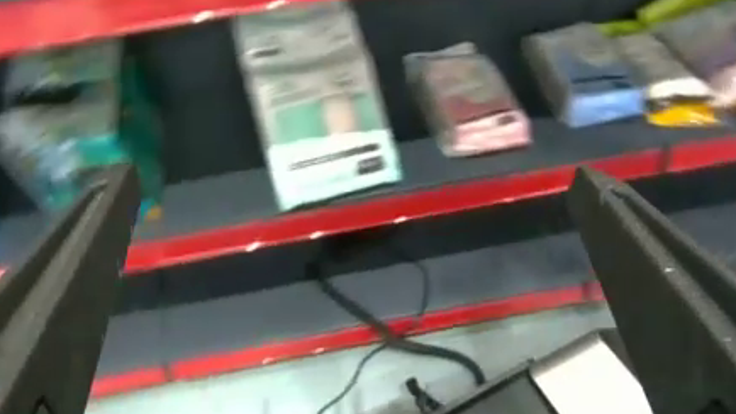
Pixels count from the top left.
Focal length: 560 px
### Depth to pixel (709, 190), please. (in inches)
I'd say 52.0 inches.

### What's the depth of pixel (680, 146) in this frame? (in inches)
Roughly 35.0 inches.

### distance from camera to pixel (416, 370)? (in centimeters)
That's 119.5 centimeters.

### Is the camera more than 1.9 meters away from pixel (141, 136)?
No

